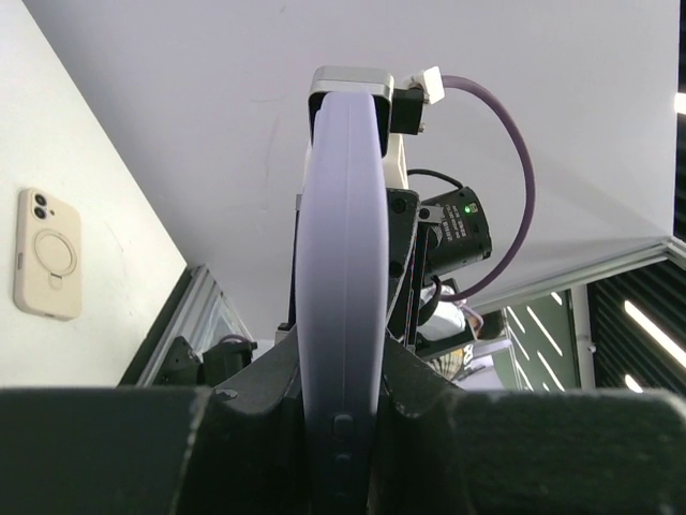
Point (654,247) has a depth from the camera of 0.864 m.
The 3D distance between point (130,19) and point (623,69) comes to 0.796 m.
The range from the camera to point (623,69) is 0.693 m.
Of point (115,130) and point (30,64), the camera is farther from point (115,130).
The camera is separated from point (49,341) by 0.445 m.
By my estimate, point (130,19) is 0.636 m from the camera.
The 3D distance between point (376,46) and point (30,64) comes to 0.486 m.
